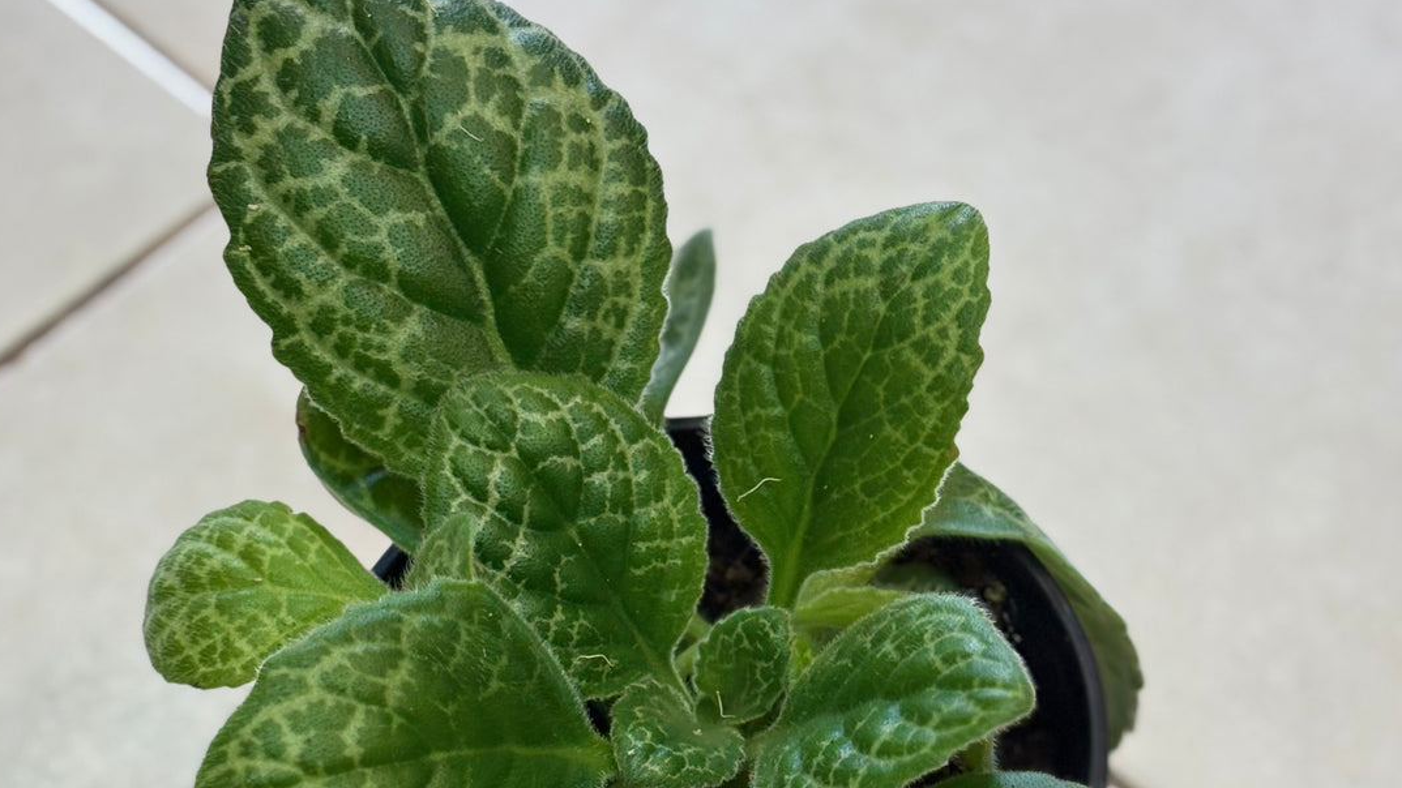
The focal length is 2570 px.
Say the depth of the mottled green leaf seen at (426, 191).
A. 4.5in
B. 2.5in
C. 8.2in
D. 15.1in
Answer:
D
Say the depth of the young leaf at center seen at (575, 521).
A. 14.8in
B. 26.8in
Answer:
A
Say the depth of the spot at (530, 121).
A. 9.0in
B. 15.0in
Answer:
B
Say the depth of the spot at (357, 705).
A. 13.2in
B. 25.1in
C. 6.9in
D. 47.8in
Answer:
A
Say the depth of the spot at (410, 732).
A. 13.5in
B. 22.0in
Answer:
A
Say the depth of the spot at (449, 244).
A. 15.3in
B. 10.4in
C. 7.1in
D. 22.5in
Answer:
A
